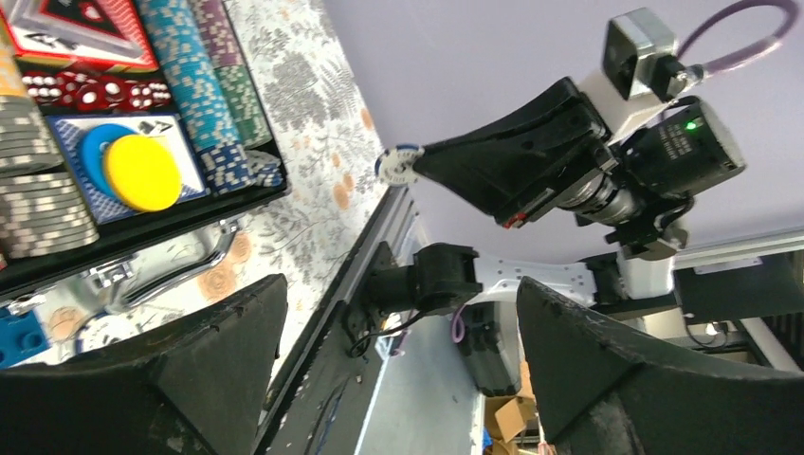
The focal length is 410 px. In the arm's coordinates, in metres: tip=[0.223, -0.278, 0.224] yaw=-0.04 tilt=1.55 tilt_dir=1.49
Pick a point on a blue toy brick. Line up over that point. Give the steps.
Blue toy brick: at (24, 340)
Spot straight below the gripper: (50, 365)
Offset right in the image ≈ -0.023 m
Offset up in the image ≈ 0.003 m
Image right, in the arm's axes = (cos(yaw), sin(yaw)) = (cos(-0.04), sin(-0.04)) = (0.999, -0.040)
Image up, in the arm's axes = (-sin(yaw), cos(yaw)) = (0.040, 0.999)
Move = offset right × image right + offset up × image up = -0.023 × (0.999, -0.040) + 0.003 × (0.040, 0.999) = (-0.023, 0.004) m
Target = tip + move = (0.223, -0.278) + (-0.023, 0.004) = (0.200, -0.274) m
Distance to move = √((-0.023)² + 0.004²) = 0.023 m
Lined up before the move (within 0.02 m)? 0.023 ≥ 0.02, so no
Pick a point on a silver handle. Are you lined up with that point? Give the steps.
Silver handle: at (152, 289)
Spot straight below the gripper: (50, 365)
Offset right in the image ≈ 0.030 m
Offset up in the image ≈ 0.060 m
Image right, in the arm's axes = (cos(yaw), sin(yaw)) = (cos(-0.04), sin(-0.04)) = (0.999, -0.040)
Image up, in the arm's axes = (-sin(yaw), cos(yaw)) = (0.040, 0.999)
Move = offset right × image right + offset up × image up = 0.030 × (0.999, -0.040) + 0.060 × (0.040, 0.999) = (0.032, 0.059) m
Target = tip + move = (0.223, -0.278) + (0.032, 0.059) = (0.255, -0.219) m
Distance to move = √(0.032² + 0.059²) = 0.067 m
Lined up (within 0.02 m)? 0.067 ≥ 0.02, so no
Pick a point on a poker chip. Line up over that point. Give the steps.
Poker chip: at (107, 329)
Spot straight below the gripper: (50, 365)
Offset right in the image ≈ 0.017 m
Offset up in the image ≈ 0.028 m
Image right, in the arm's axes = (cos(yaw), sin(yaw)) = (cos(-0.04), sin(-0.04)) = (0.999, -0.040)
Image up, in the arm's axes = (-sin(yaw), cos(yaw)) = (0.040, 0.999)
Move = offset right × image right + offset up × image up = 0.017 × (0.999, -0.040) + 0.028 × (0.040, 0.999) = (0.018, 0.027) m
Target = tip + move = (0.223, -0.278) + (0.018, 0.027) = (0.241, -0.251) m
Distance to move = √(0.018² + 0.027²) = 0.032 m
Lined up before the move (within 0.02 m)? 0.032 ≥ 0.02, so no
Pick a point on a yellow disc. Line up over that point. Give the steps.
Yellow disc: at (140, 170)
Spot straight below the gripper: (50, 365)
Offset right in the image ≈ -0.026 m (as if seen from straight overhead; perspective puts the point's pixel right of the landing spot)
Offset up in the image ≈ 0.110 m
Image right, in the arm's axes = (cos(yaw), sin(yaw)) = (cos(-0.04), sin(-0.04)) = (0.999, -0.040)
Image up, in the arm's axes = (-sin(yaw), cos(yaw)) = (0.040, 0.999)
Move = offset right × image right + offset up × image up = -0.026 × (0.999, -0.040) + 0.110 × (0.040, 0.999) = (-0.022, 0.111) m
Target = tip + move = (0.223, -0.278) + (-0.022, 0.111) = (0.201, -0.167) m
Distance to move = √((-0.022)² + 0.111²) = 0.113 m
Lined up before the move (within 0.02 m)? 0.113 ≥ 0.02, so no
